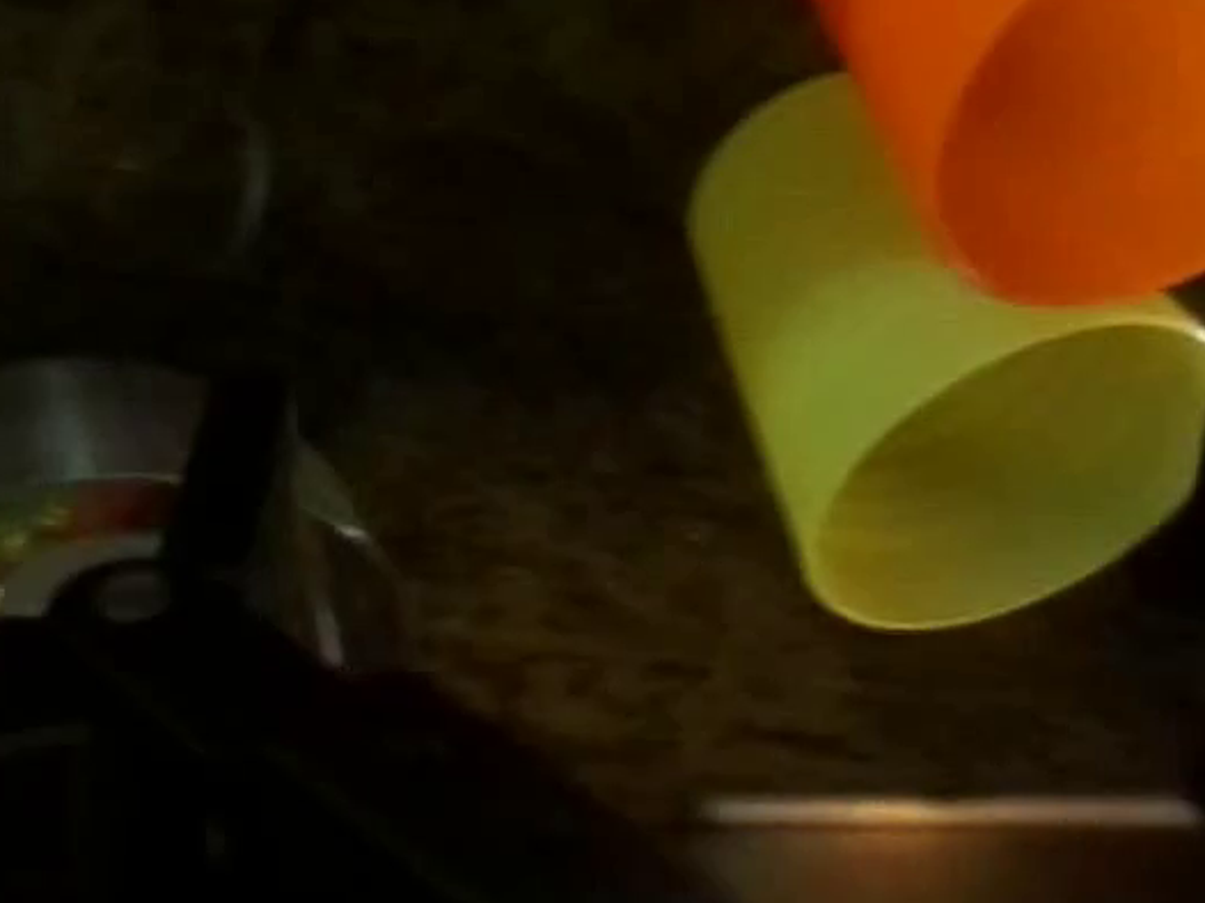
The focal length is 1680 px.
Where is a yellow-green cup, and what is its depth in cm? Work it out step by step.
Position in the image: (983, 425)
Opposite edges: (693, 243), (1131, 544)
Apparent span = √((1131 − 693)² + (544 − 243)²) = 531 px
Actual span ≈ 9.7 cm
Distance = focal length × actual span / apparent span = 1680 × 9.7 / 531 = 30.7 cm
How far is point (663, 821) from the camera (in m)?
0.517
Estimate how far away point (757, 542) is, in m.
0.425
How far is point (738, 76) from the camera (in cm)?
31.8
